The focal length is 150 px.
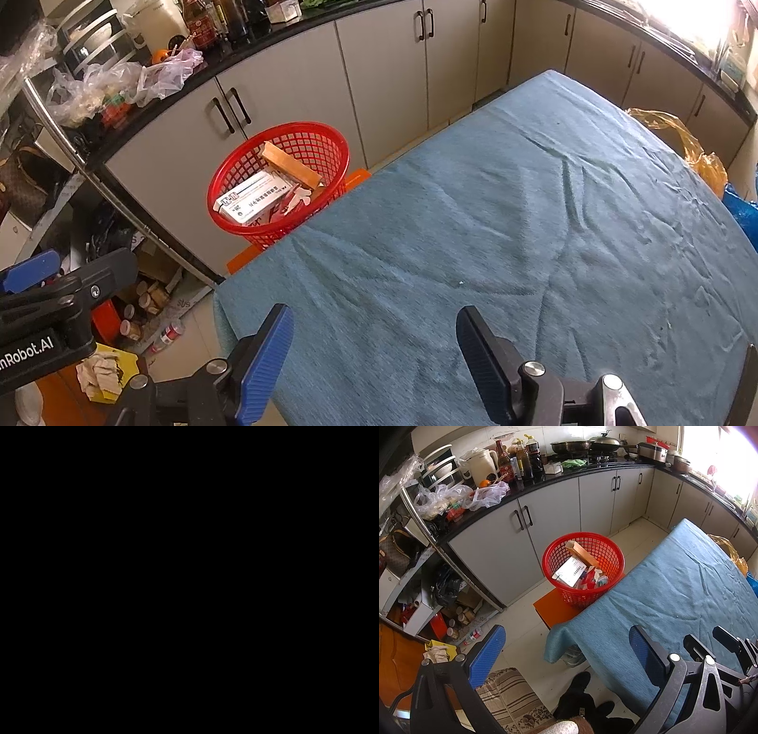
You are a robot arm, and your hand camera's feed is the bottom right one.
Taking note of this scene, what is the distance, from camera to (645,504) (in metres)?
1.408

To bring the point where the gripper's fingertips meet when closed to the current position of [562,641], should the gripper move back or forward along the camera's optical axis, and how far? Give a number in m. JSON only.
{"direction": "forward", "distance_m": 0.182}

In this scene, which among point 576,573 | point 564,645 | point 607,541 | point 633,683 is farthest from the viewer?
point 607,541

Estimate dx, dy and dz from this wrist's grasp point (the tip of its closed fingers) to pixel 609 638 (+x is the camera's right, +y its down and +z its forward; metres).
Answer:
(0.079, 0.069, 0.126)

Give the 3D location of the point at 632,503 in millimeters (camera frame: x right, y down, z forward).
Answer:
(667, -831, 1234)

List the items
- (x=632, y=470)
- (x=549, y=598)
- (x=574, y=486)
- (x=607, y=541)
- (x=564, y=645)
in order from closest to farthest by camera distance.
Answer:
(x=564, y=645), (x=607, y=541), (x=549, y=598), (x=574, y=486), (x=632, y=470)

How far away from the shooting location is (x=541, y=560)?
1.002 metres

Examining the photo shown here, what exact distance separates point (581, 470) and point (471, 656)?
952 millimetres

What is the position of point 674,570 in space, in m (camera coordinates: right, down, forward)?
(0.296, -0.039, 0.325)

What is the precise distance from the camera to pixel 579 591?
1.008ft

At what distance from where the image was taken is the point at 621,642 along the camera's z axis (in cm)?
25.0

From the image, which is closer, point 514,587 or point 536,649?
point 536,649

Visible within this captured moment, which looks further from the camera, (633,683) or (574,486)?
(574,486)

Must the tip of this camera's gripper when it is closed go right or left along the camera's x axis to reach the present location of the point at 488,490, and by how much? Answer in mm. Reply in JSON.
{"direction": "left", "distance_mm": 341}

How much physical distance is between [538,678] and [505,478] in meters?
1.240

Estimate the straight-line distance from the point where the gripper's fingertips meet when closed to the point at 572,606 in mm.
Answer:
344

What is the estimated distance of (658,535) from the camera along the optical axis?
4.663 feet

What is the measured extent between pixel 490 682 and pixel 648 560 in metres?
0.728

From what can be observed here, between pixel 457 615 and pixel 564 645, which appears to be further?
pixel 457 615

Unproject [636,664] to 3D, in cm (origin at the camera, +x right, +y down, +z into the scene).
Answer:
(13.0, 15.1, 22.3)

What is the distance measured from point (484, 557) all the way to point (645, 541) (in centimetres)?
150.3

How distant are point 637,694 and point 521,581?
0.975 meters

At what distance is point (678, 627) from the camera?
247mm

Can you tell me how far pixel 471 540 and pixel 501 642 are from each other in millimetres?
671

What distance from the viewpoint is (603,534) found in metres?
1.296

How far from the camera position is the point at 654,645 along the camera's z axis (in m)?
0.077

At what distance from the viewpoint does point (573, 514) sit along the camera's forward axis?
2.913ft
